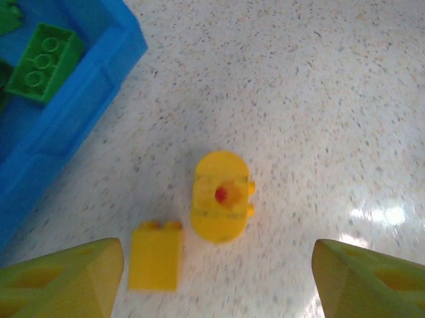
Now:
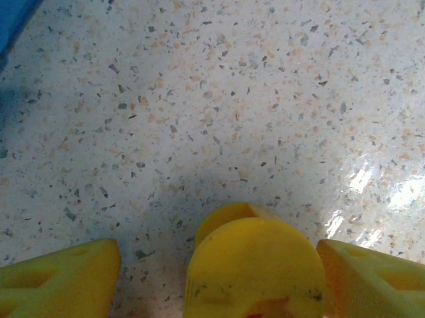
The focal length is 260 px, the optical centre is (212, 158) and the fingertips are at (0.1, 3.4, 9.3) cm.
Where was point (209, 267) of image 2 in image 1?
[203, 169]
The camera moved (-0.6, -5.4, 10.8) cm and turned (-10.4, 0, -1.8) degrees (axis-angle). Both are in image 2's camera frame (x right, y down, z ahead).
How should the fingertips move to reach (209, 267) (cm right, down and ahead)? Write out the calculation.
Match in image 1: (203, 169)
Lens distortion: small
With the camera's turn undone = (203, 169) rotated by (10.4, 0, 1.8) degrees = (203, 121)
Disparity in y = 121 - 267 = -146 px
Pixels from centre = 121 - 158 = -37 px
Depth = (focal length · move down - pixels from centre · move ahead) / disparity = (260 · (-5.4) - (-37) · 10.8) / (-146) = (-1404 - (-399.6)) / (-146) = -1004.4 / (-146) = 6.9 cm
Right of the camera = (x - centre x) · depth / focal length = (209 - 212) · 6.9 / 260 = -0.1 cm
Down from the camera = (y - centre y) · depth / focal length = (267 - 158) · 6.9 / 260 = 2.9 cm
Offset = (right, down, depth) - fingertips = (-0.1, 2.9, 6.9) - (0.1, 3.4, 9.3) = (-0.2, -0.5, -2.4) cm
If I closed now, would that point be between the fingertips? maybe
